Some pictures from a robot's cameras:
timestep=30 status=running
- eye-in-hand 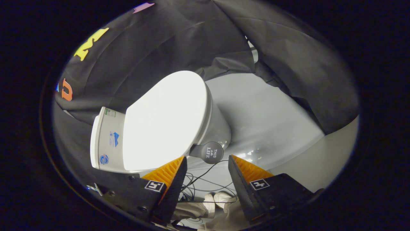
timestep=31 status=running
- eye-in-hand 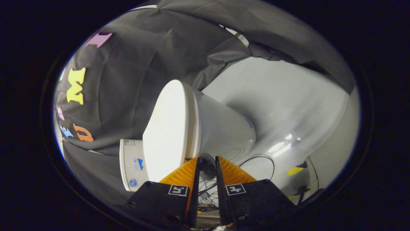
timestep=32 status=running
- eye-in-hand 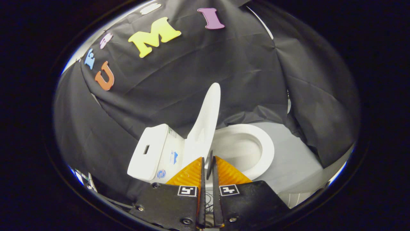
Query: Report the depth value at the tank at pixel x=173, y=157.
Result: 472 mm
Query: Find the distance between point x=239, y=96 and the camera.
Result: 1015 mm
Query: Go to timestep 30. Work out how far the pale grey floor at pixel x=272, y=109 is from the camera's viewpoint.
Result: 551 mm
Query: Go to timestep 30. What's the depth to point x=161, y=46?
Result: 566 mm
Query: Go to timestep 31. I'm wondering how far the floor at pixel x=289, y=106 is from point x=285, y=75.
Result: 210 mm
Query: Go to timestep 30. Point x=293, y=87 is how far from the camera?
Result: 386 mm
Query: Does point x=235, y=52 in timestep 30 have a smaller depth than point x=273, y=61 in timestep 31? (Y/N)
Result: N
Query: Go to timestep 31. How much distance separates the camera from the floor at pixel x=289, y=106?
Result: 382 mm
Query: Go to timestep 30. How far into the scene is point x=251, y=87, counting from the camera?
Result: 689 mm
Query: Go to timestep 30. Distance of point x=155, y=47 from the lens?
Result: 553 mm
